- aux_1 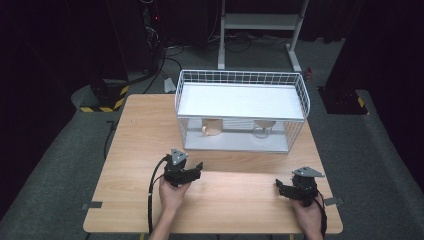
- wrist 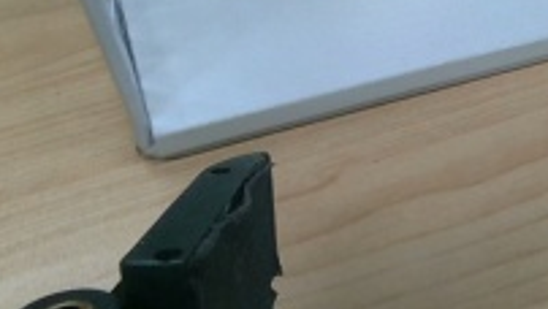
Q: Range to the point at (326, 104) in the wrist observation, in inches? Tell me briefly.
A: That's 7.5 inches.
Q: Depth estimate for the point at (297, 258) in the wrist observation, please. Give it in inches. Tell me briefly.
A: Looks like 6.7 inches.
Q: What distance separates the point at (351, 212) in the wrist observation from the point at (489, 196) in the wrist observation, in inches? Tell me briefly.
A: It comes to 1.7 inches.
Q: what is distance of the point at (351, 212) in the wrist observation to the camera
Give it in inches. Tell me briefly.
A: The camera is 7.0 inches from the point at (351, 212) in the wrist observation.
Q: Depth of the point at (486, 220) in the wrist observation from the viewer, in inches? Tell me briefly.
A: Roughly 6.7 inches.
